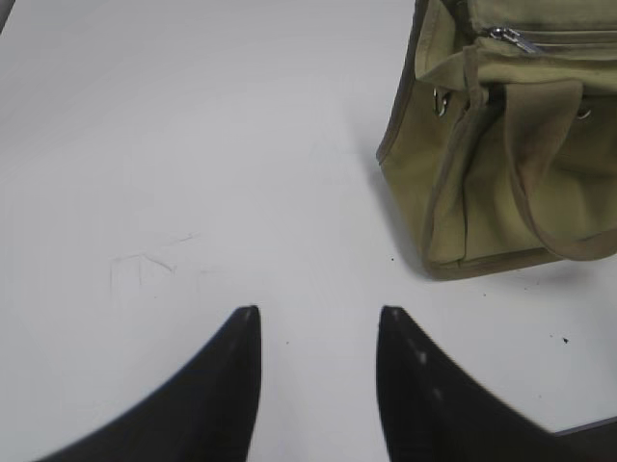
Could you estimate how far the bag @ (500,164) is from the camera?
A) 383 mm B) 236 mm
A
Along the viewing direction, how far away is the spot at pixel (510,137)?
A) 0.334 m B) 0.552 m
A
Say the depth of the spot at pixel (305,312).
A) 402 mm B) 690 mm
A
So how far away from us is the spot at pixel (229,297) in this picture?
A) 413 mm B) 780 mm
A
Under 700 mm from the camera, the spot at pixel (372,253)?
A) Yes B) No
A
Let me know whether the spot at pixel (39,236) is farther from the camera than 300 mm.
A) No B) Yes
B
